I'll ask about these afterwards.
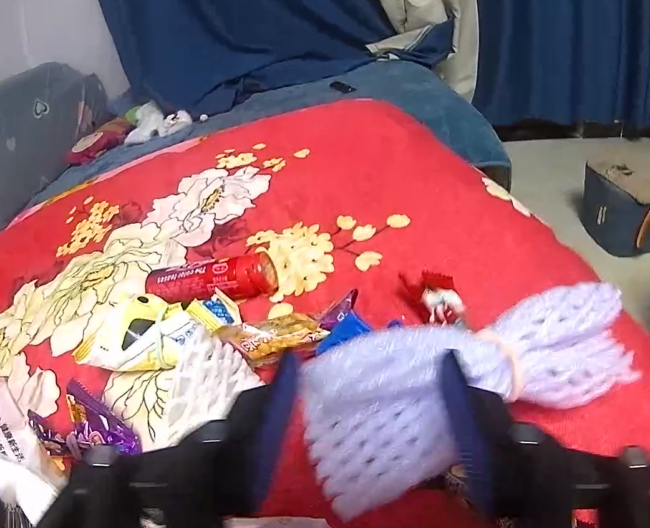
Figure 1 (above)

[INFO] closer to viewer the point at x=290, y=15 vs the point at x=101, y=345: point at x=101, y=345
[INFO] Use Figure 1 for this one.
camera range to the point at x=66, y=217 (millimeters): 448
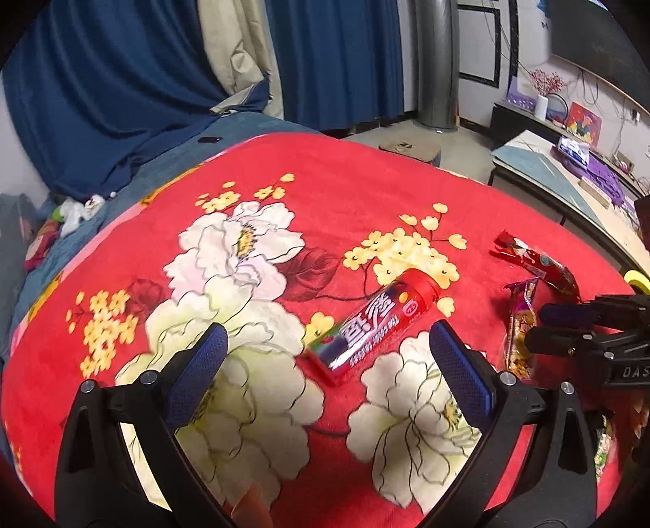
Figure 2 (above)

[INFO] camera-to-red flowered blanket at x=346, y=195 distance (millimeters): 263
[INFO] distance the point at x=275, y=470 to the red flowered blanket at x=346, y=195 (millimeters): 251
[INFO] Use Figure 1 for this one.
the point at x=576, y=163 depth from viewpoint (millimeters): 1406
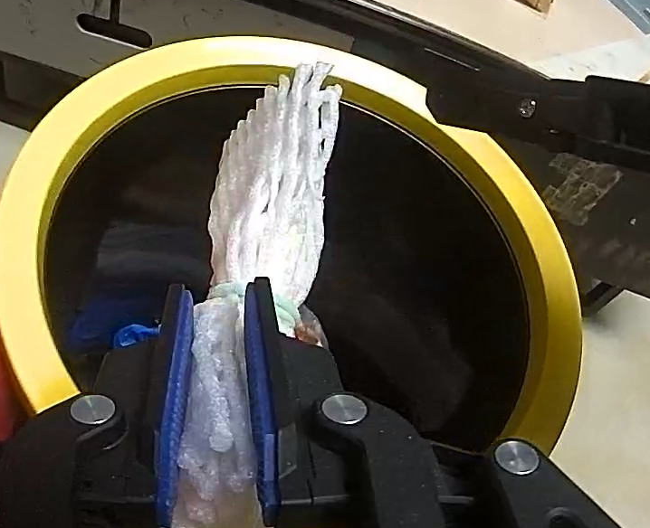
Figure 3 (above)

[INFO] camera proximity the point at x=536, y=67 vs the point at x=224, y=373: point at x=224, y=373
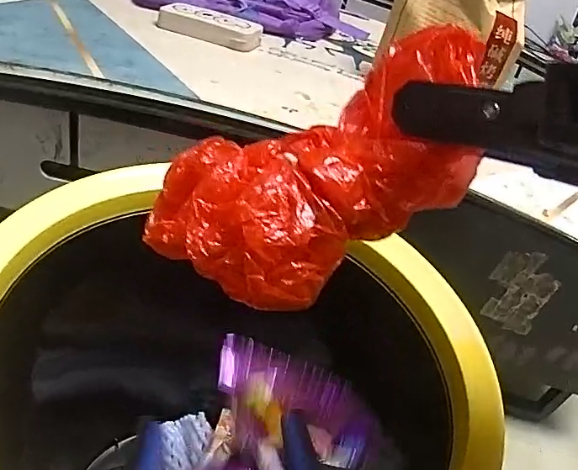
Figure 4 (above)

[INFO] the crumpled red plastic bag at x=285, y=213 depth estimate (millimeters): 167
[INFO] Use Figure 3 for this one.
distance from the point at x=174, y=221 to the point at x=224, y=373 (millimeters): 262
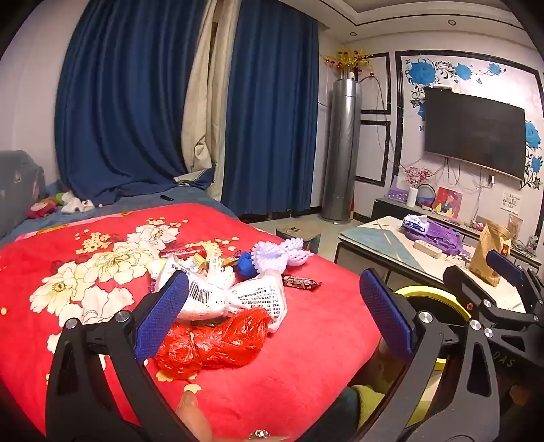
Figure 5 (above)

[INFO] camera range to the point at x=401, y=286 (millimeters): 736
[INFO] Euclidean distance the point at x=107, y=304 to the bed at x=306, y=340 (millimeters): 282
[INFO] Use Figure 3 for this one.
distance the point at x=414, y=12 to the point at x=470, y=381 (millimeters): 413
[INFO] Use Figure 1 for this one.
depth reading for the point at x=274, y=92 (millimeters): 1224
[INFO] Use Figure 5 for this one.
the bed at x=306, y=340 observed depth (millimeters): 226
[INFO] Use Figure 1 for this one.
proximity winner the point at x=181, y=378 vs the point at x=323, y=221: point at x=181, y=378
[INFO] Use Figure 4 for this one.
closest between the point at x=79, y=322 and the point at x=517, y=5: point at x=79, y=322
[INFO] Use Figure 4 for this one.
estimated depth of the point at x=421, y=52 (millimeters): 164
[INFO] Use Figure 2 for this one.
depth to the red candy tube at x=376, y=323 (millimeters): 139
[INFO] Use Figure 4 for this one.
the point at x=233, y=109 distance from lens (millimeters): 585
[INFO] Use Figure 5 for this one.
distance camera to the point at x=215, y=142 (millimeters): 1657
